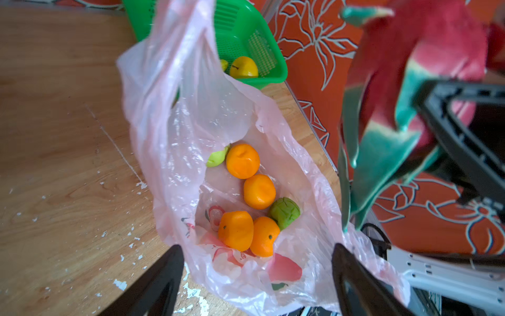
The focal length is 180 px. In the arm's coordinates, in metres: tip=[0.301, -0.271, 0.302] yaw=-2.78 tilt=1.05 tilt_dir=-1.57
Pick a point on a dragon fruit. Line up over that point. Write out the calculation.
Dragon fruit: pixel (437, 41)
Spot straight below the gripper: (208, 252)
Error right in the picture ≈ 0.066 m
Error up in the picture ≈ 0.100 m
Picture right, in the arm's axes = (cos(yaw), sin(yaw)) = (cos(-2.78), sin(-2.78)) = (-0.935, -0.354)
Picture up, in the arm's axes = (-sin(yaw), cos(yaw)) = (0.354, -0.935)
Move = error right · picture right + error up · picture up = 0.066 · (-0.935, -0.354) + 0.100 · (0.354, -0.935) = (-0.026, -0.117) m
Goal = tip + move = (0.301, -0.271) + (-0.026, -0.117) = (0.275, -0.388) m
Distance to move = √((-0.026)² + (-0.117)²) = 0.120 m
Already lined up (within 0.02 m)? 0.120 ≥ 0.02, so no
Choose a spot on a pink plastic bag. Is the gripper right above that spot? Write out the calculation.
Pink plastic bag: pixel (191, 123)
Spot straight below the gripper: (208, 252)
Error right in the picture ≈ -0.030 m
Error up in the picture ≈ 0.126 m
Picture right, in the arm's axes = (cos(yaw), sin(yaw)) = (cos(-2.78), sin(-2.78)) = (-0.935, -0.354)
Picture up, in the arm's axes = (-sin(yaw), cos(yaw)) = (0.354, -0.935)
Move = error right · picture right + error up · picture up = -0.030 · (-0.935, -0.354) + 0.126 · (0.354, -0.935) = (0.073, -0.107) m
Goal = tip + move = (0.301, -0.271) + (0.073, -0.107) = (0.374, -0.378) m
Distance to move = √(0.073² + (-0.107)²) = 0.130 m
Lined up (within 0.02 m)? 0.130 ≥ 0.02, so no
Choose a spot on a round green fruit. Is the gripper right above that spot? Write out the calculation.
Round green fruit: pixel (284, 212)
Spot straight below the gripper: (208, 252)
Error right in the picture ≈ 0.216 m
Error up in the picture ≈ 0.071 m
Picture right, in the arm's axes = (cos(yaw), sin(yaw)) = (cos(-2.78), sin(-2.78)) = (-0.935, -0.354)
Picture up, in the arm's axes = (-sin(yaw), cos(yaw)) = (0.354, -0.935)
Move = error right · picture right + error up · picture up = 0.216 · (-0.935, -0.354) + 0.071 · (0.354, -0.935) = (-0.177, -0.143) m
Goal = tip + move = (0.301, -0.271) + (-0.177, -0.143) = (0.124, -0.414) m
Distance to move = √((-0.177)² + (-0.143)²) = 0.228 m
Lined up (within 0.02 m)? 0.228 ≥ 0.02, so no
